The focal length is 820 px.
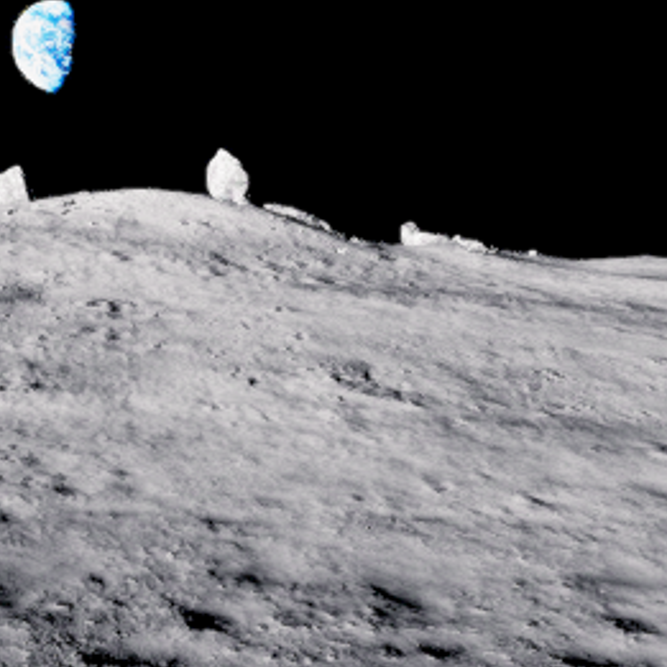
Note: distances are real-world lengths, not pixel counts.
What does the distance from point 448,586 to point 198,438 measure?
7.87m

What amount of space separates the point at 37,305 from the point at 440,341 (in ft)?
42.0

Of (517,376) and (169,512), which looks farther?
(517,376)

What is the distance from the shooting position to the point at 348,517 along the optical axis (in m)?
11.1

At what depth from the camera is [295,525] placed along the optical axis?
10.8 metres

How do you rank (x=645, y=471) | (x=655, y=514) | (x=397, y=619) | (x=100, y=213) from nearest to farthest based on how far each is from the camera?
(x=397, y=619) → (x=655, y=514) → (x=645, y=471) → (x=100, y=213)

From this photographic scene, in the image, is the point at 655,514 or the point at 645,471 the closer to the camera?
the point at 655,514

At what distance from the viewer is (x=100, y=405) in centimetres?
1785

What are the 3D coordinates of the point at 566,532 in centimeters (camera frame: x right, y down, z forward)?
(308, 261, 1029)

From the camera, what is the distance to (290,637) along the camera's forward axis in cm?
725

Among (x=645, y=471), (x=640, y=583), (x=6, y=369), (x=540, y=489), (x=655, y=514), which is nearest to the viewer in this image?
(x=640, y=583)

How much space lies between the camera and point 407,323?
1076 inches

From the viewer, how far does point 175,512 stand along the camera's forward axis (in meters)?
11.4

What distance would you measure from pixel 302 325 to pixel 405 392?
7.84 meters

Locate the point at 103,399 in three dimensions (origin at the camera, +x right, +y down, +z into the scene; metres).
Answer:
(-4.69, 1.54, 18.22)

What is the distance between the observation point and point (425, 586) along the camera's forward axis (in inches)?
333

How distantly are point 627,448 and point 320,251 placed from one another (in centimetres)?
3302

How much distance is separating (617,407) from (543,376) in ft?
10.2

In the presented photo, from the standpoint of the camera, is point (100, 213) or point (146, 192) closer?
point (100, 213)

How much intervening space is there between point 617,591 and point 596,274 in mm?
41476

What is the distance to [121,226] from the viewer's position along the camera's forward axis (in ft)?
160

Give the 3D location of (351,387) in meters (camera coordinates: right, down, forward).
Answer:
(0.47, 1.32, 19.43)

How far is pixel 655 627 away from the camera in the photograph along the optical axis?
722 centimetres
